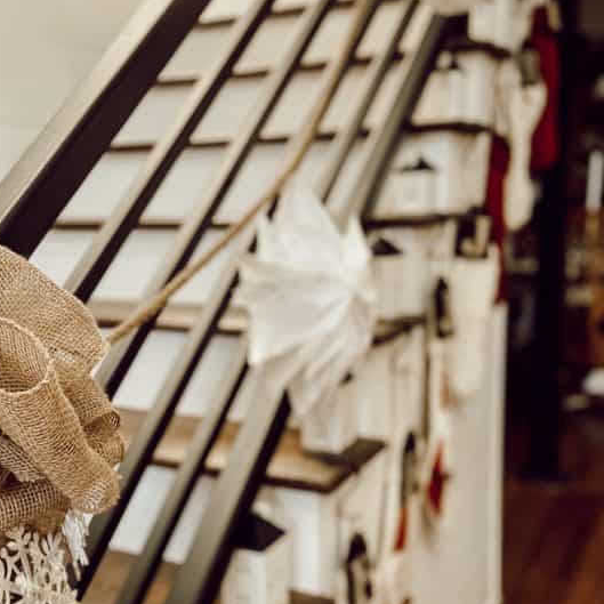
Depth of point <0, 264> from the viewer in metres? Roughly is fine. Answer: 0.9 m.
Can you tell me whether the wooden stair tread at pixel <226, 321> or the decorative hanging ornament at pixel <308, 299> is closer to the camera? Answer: The decorative hanging ornament.
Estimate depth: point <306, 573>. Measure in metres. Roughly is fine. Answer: 1.5 m.
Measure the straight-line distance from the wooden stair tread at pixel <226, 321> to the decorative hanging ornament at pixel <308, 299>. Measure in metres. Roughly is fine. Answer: 0.4 m.
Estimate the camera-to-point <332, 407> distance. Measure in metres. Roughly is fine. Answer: 1.5 m.
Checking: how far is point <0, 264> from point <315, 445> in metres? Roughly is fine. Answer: 0.7 m.
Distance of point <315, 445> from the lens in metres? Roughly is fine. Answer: 1.5 m.
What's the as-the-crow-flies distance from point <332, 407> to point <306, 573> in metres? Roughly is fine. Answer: 0.2 m.
